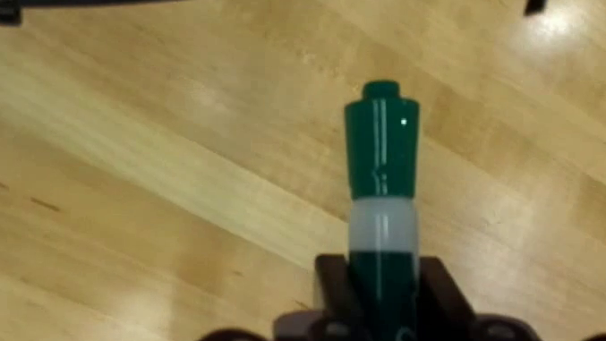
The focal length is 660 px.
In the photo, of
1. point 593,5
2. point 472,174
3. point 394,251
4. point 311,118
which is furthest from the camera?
point 593,5

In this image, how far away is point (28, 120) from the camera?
24.8 cm

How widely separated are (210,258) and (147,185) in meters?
0.040

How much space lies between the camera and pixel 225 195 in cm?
27.5

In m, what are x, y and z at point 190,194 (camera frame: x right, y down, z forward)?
(-0.047, 0.010, 0.269)

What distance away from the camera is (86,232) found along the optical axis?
25.4 centimetres

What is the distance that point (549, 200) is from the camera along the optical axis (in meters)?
0.334

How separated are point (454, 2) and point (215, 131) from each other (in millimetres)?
128

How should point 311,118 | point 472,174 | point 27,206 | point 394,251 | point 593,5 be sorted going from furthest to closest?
1. point 593,5
2. point 472,174
3. point 311,118
4. point 27,206
5. point 394,251

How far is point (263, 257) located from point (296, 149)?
0.049 meters

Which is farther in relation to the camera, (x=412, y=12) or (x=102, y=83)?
(x=412, y=12)

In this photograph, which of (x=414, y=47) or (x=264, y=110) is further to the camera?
(x=414, y=47)

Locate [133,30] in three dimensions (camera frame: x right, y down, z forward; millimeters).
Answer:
(-67, -55, 263)

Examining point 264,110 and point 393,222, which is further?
point 264,110

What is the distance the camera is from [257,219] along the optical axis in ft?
0.918

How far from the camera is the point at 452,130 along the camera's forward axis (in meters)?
0.314

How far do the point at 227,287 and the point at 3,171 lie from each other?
100 millimetres

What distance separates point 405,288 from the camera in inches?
5.94

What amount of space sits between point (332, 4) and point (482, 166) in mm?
104

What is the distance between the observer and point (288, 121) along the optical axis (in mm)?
285

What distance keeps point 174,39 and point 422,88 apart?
0.375ft

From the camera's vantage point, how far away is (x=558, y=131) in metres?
0.337

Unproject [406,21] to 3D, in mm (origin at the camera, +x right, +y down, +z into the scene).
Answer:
(46, -67, 306)
